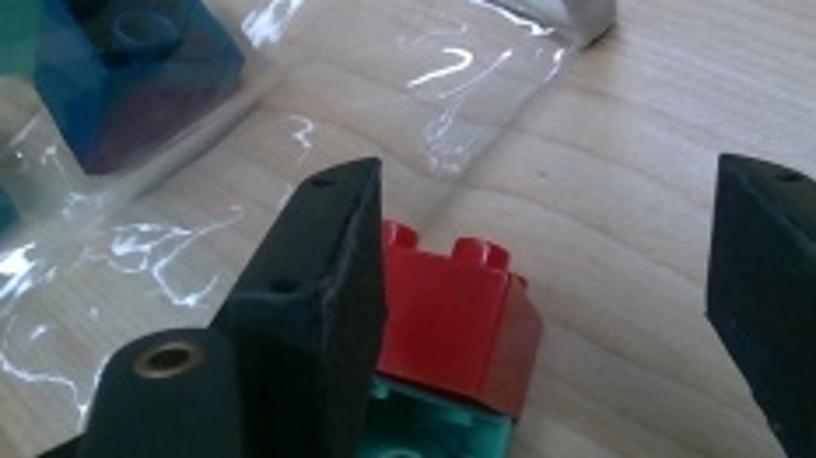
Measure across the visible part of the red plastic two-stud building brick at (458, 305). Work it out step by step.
Actual size ≈ 2.4 cm
Edges: (442, 393), (471, 238)
Size in the image = √((471 - 442)² + (393 - 238)²) = 158 px
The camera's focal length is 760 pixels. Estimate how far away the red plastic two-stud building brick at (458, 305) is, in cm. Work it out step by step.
Depth = focal length · actual size / size in the image = 760 · 2.4 / 158 = 11.5 cm
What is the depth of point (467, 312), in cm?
11.4
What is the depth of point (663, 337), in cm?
13.3
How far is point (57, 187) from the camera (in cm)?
17.7
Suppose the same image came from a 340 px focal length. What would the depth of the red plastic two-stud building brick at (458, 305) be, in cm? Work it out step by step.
Depth = focal length · actual size / size in the image = 340 · 2.4 / 158 = 5.2 cm
